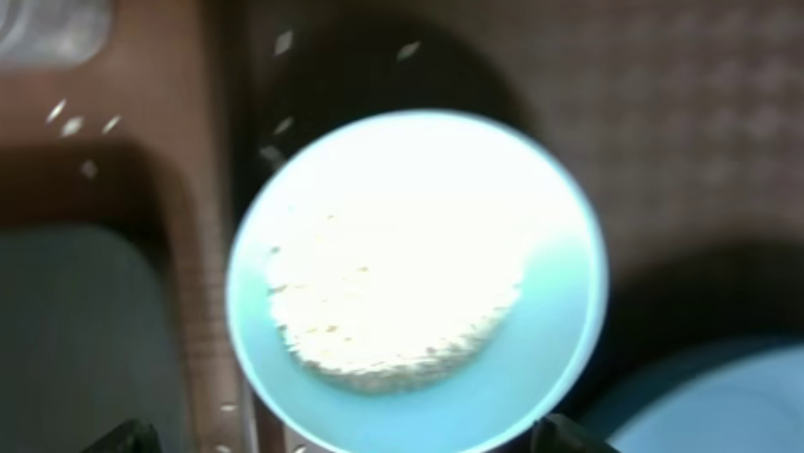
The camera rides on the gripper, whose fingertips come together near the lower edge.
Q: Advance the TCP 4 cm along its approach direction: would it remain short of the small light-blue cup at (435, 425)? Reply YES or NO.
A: YES
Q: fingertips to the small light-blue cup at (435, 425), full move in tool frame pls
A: 3.3 cm to the right / 7.5 cm down / 8.4 cm forward.
